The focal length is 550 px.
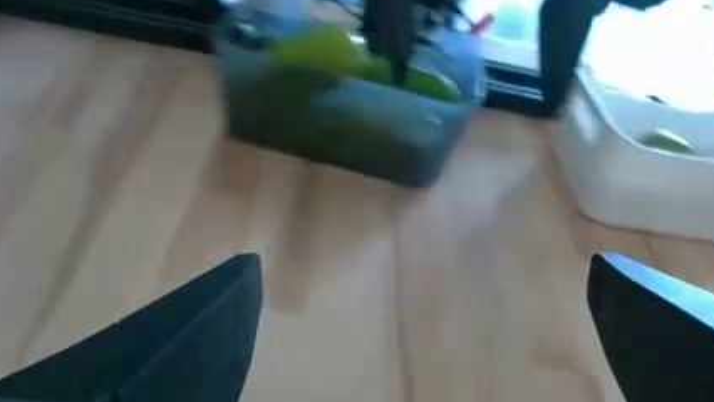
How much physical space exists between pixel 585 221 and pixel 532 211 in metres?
0.048

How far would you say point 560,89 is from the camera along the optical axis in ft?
0.605

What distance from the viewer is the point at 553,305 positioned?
0.365 meters

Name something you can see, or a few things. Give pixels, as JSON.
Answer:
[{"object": "clear tub", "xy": [359, 143]}]

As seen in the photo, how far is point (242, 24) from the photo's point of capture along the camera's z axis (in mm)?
416

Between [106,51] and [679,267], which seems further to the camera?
[106,51]

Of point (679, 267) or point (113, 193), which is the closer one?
point (113, 193)

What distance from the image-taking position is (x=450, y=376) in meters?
0.305

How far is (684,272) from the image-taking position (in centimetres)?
42.3

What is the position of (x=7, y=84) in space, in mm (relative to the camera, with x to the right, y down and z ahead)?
(-267, -90, 429)

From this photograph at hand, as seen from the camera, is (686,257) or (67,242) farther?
(686,257)

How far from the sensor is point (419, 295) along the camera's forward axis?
348mm

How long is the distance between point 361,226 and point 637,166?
0.221 m

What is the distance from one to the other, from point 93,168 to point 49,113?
0.074 m

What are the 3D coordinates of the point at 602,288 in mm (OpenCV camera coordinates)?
(47, 17, 101)

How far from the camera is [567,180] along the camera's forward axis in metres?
0.474

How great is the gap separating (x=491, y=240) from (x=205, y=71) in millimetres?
300

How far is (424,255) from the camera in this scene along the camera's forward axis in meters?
0.377
